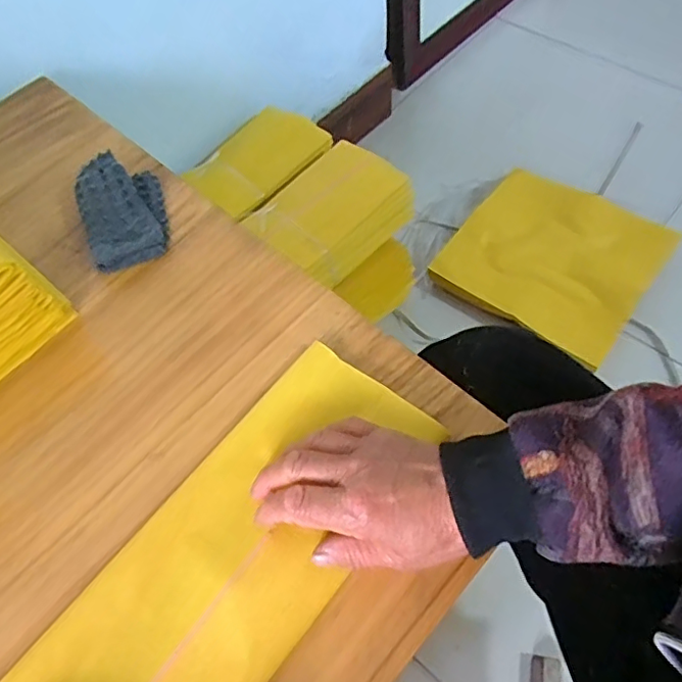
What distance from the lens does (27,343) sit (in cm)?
43.8

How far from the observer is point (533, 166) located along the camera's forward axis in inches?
58.07

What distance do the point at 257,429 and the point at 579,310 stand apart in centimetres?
68.4

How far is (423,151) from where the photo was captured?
4.903 ft

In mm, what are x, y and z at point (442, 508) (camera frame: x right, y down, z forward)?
(56, 92, 315)

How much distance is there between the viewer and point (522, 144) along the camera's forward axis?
142.3 cm

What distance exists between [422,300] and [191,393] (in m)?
0.633

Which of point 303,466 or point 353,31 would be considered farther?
point 353,31

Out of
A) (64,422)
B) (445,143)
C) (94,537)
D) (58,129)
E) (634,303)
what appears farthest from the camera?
(445,143)

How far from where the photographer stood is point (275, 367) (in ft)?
1.426

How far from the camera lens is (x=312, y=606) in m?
0.347

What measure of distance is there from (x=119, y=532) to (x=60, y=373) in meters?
0.142

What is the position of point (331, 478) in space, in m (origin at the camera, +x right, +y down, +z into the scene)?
(-0.006, 0.080, 0.334)

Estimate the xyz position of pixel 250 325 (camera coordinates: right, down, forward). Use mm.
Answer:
(-72, -13, 455)

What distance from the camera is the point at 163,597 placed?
355mm

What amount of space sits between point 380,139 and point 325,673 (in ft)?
4.427

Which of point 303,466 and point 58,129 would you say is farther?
point 58,129

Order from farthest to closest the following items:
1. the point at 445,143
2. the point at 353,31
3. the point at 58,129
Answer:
the point at 445,143 > the point at 353,31 > the point at 58,129

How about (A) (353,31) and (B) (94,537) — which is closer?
(B) (94,537)

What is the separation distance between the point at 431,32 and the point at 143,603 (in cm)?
122.0

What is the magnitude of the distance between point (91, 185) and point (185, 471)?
0.268m

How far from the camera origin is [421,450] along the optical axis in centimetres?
34.1

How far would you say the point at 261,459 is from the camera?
0.396 meters
